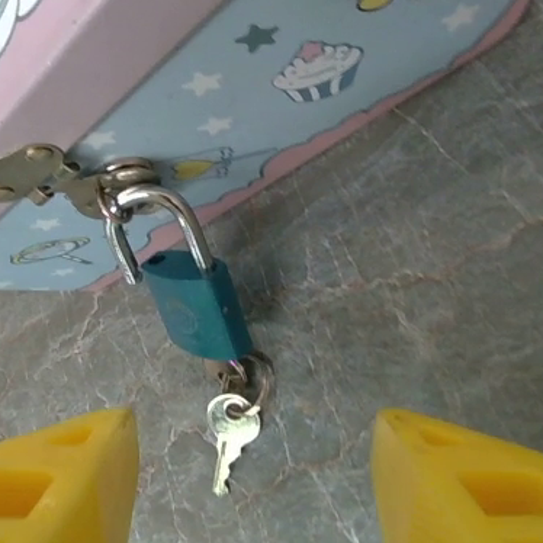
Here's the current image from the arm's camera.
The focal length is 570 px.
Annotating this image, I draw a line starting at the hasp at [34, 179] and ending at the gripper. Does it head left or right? right
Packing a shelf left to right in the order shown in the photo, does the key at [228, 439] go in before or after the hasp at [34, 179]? after
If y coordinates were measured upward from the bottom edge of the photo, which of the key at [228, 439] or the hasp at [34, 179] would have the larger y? the hasp
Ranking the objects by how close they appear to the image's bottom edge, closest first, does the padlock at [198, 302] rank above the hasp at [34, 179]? yes
